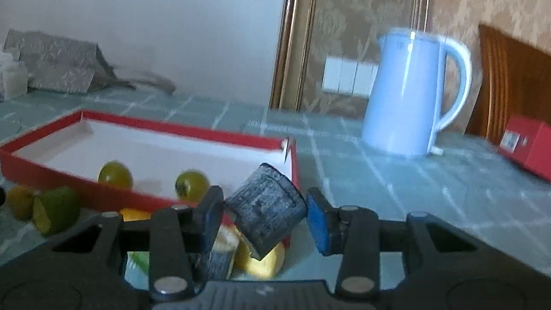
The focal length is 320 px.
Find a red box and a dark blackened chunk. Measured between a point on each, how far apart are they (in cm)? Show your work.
Red box: at (60, 174), depth: about 24.3 cm
Dark blackened chunk: at (267, 213), depth: about 12.5 cm
Difference in the image plane: about 18.7 cm
Depth difference = 24.3 - 12.5 = 11.8 cm
Straight-line distance = sqrt(difference in the image plane^2 + depth difference^2) = sqrt(18.7^2 + 11.8^2) = 22.1 cm
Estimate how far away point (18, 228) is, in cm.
19.4
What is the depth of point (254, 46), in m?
0.91
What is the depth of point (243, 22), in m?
0.89
